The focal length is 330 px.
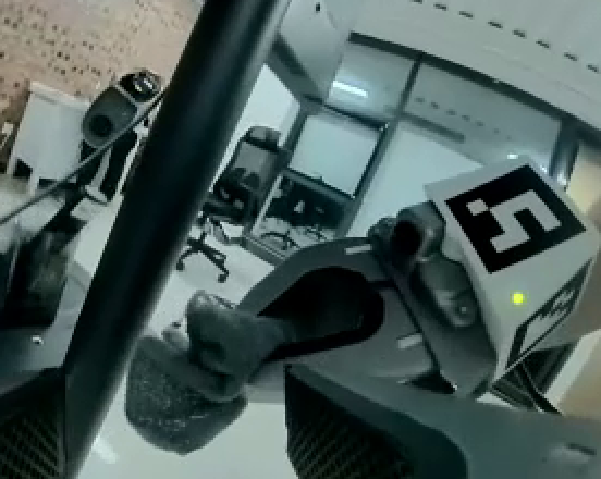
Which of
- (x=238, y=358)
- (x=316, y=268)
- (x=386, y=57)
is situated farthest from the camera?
(x=386, y=57)

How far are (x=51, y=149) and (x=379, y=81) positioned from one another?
3.378m

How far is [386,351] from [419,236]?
0.060 metres

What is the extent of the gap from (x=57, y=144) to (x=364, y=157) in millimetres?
3007

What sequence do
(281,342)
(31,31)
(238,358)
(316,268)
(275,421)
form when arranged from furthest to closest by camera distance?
1. (31,31)
2. (275,421)
3. (316,268)
4. (281,342)
5. (238,358)

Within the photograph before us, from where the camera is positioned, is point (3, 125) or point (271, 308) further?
point (3, 125)

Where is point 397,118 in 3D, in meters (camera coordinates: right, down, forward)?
(1.061, -1.234, 3.491)

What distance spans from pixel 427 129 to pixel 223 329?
12.516 ft

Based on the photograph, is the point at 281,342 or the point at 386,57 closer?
the point at 281,342

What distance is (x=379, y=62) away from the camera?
3.538 m

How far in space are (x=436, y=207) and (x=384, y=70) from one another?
12.825 feet

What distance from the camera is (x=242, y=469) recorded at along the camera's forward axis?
96.0cm

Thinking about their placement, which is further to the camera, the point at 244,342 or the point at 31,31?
the point at 31,31

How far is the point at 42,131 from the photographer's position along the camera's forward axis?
1.931 m

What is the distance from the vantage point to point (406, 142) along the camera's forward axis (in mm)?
3520

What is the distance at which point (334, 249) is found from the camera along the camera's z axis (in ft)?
0.686

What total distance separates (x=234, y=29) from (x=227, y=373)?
18.9cm

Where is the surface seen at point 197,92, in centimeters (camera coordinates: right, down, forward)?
(-5.6, -8.6, 17.3)

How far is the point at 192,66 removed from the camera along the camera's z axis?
17.3 cm

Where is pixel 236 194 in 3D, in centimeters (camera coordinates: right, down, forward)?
(-47.7, -34.1, 247.9)

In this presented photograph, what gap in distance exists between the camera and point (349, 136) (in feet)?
11.890

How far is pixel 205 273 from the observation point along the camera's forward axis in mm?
2412

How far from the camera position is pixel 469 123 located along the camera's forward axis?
3.421 meters
